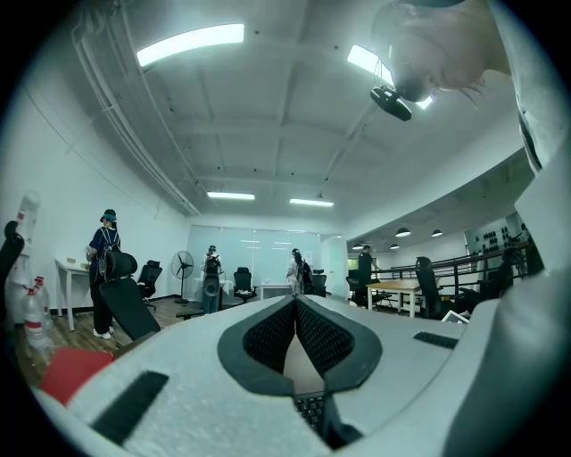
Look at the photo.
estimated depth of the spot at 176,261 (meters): 3.1
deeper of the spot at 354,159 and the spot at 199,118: spot at 354,159
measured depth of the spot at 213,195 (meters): 3.1
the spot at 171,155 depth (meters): 2.5
